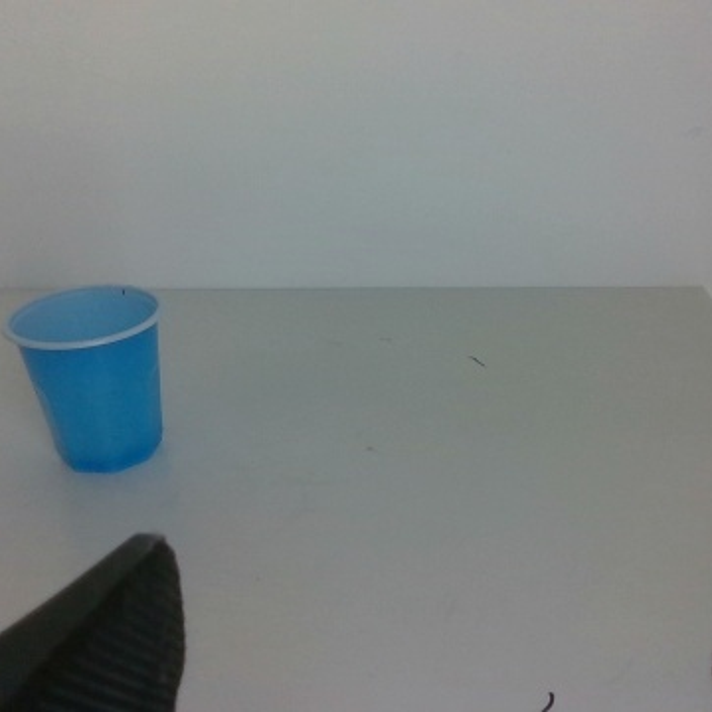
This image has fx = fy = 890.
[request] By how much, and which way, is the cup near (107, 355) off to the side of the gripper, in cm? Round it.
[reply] 14 centimeters to the left
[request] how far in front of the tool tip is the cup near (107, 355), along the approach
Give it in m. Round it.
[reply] 0.28 meters
